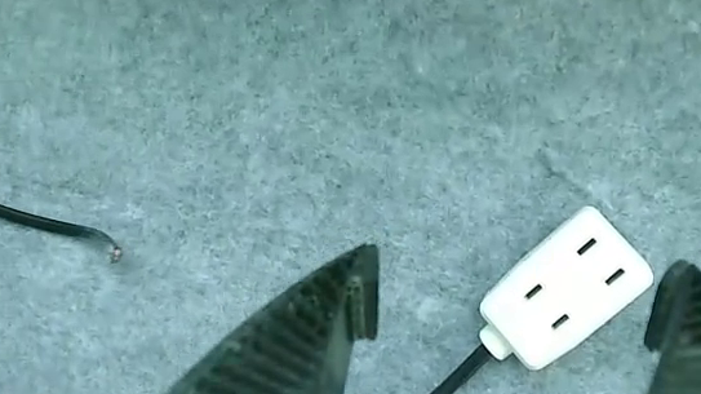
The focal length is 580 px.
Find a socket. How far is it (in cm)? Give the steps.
Location: (566, 288)
Opposite edges: (491, 351), (625, 239)
Size in pixels = √((625 − 491)² + (351 − 239)²) = 175 px
Physical size ≈ 5.9 cm
Depth = focal length × physical size ÷ size in pixels = 580 × 5.9 ÷ 175 = 19.6 cm
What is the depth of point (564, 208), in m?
0.200
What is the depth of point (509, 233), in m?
0.204
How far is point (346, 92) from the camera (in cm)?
22.2
